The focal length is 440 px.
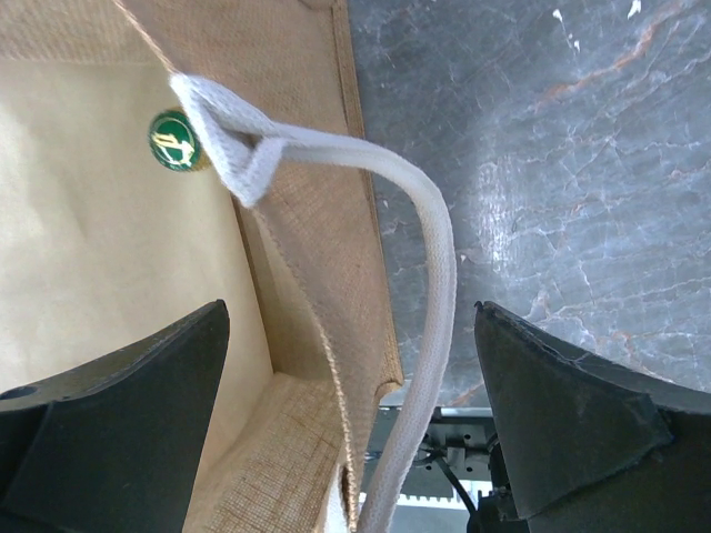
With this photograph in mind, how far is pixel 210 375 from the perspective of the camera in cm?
13.1

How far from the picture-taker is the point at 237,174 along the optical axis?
0.361ft

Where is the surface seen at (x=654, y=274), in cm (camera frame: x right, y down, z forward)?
(23.6, 0.5, 33.8)

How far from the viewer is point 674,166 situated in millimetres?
310

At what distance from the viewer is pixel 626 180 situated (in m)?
0.32

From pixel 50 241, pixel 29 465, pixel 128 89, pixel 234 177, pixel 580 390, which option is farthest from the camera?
pixel 128 89

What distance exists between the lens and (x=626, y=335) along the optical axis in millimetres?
359

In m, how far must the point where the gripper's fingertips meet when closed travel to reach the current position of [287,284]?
0.27

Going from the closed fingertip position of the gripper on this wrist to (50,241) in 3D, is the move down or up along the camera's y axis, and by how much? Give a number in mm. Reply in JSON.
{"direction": "up", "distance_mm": 33}

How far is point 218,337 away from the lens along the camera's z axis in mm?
138

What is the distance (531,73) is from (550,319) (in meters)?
0.20

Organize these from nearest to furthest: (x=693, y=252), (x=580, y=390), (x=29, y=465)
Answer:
(x=29, y=465) → (x=580, y=390) → (x=693, y=252)

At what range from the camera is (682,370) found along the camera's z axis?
35.9cm

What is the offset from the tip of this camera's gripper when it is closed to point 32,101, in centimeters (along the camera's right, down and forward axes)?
(-16.9, -10.5, 7.8)

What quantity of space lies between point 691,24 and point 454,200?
0.19 m

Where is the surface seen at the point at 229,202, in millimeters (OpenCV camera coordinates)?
(-111, -57, 381)

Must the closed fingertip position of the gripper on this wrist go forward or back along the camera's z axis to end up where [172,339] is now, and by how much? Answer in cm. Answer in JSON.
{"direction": "back", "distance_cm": 4.2}

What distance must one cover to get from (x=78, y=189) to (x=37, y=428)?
25.2 centimetres

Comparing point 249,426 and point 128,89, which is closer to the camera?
point 128,89

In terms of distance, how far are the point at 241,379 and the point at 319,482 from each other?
0.434 feet

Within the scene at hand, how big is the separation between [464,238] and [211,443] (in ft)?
0.86

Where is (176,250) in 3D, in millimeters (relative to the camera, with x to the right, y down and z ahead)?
(-139, -14, 336)

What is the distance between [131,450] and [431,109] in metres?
0.31

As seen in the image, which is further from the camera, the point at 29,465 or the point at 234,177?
the point at 234,177

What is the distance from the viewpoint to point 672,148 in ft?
1.01

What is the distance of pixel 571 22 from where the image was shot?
11.55 inches

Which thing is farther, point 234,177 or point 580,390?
point 234,177
